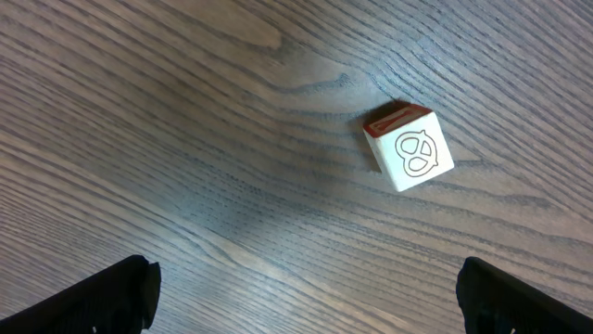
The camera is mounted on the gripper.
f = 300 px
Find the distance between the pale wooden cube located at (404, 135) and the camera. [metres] roughly 0.138 m
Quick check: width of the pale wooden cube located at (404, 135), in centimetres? roughly 3.1 cm
